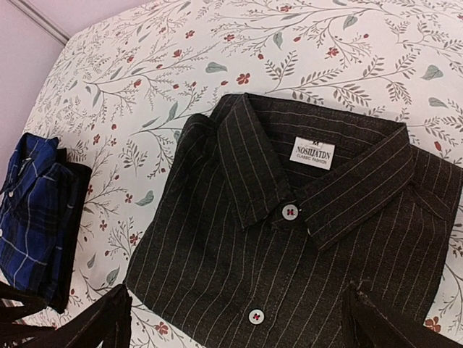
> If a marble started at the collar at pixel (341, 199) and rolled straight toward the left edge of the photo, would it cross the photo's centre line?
yes
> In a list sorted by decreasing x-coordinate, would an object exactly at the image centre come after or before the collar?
after
